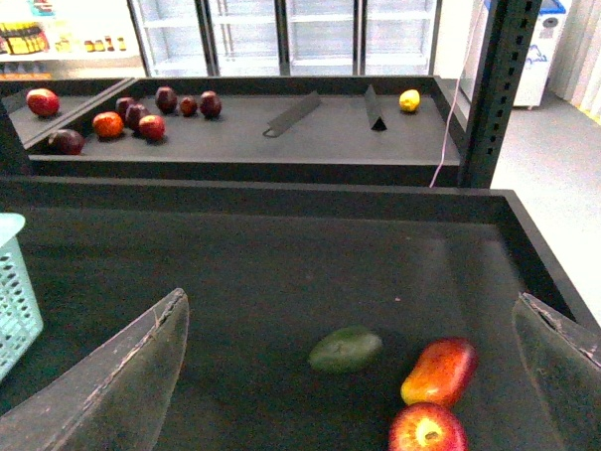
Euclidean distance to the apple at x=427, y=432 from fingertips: 36.9cm.
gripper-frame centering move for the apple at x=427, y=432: Right: 10.2cm, down: 31.7cm.
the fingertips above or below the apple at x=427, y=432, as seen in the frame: Above.
